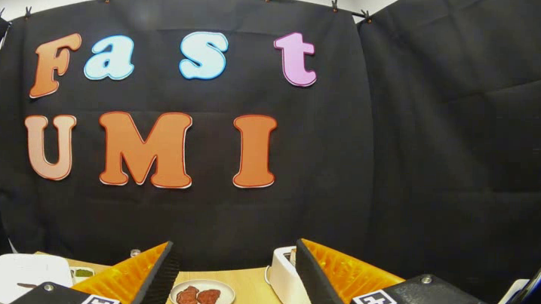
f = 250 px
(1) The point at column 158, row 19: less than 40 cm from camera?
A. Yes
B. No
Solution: B
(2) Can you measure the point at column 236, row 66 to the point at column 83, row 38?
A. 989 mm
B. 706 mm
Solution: B
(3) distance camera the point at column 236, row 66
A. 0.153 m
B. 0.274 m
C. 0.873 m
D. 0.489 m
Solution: C
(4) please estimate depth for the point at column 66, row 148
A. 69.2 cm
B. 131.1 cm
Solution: A
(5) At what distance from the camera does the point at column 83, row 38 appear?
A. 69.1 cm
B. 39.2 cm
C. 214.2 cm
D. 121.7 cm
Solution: A
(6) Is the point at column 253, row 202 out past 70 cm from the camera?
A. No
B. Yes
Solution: B
